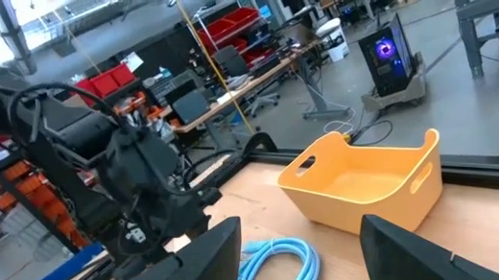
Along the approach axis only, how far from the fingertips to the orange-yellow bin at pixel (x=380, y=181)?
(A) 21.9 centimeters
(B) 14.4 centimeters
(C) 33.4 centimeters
(C)
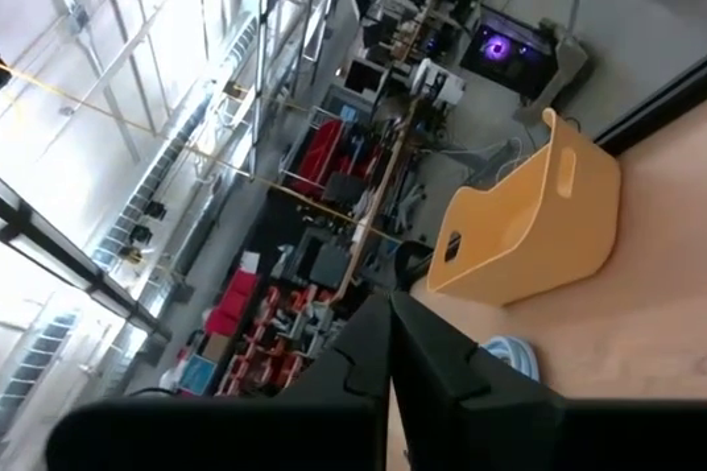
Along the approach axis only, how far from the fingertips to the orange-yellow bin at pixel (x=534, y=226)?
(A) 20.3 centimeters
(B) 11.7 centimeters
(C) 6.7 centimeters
(A)
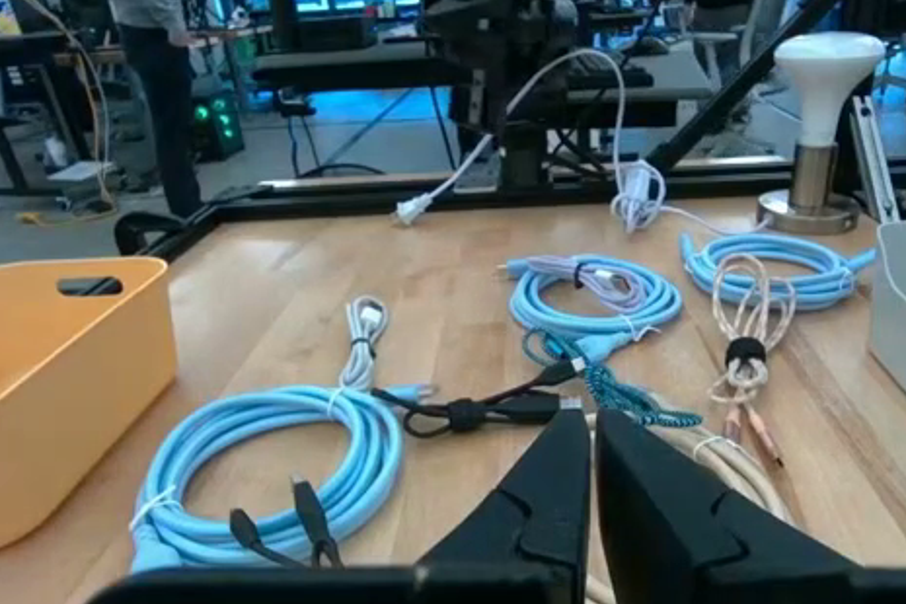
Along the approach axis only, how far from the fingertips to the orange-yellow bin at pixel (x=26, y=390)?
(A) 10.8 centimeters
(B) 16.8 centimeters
(B)
